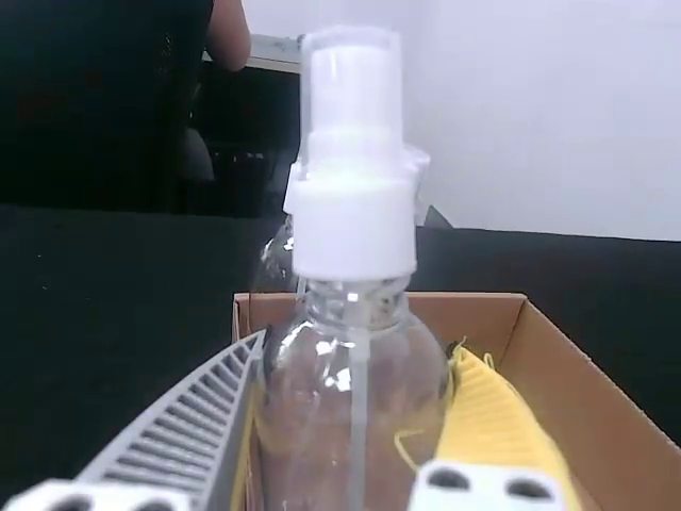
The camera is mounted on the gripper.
checking depth order, pixel (236, 104) or pixel (470, 32) nearer the camera? pixel (470, 32)
Along the viewing direction, how far away is pixel (115, 122)? Give it in cm. approximately 55.9 cm
Estimate, in the real 3D scene, the distance from pixel (296, 489) to pixel (236, 104). Give it in cm. approximately 148.1 cm
At what distance from the camera does pixel (296, 489) appear? Give it in cm. approximately 10.8 cm
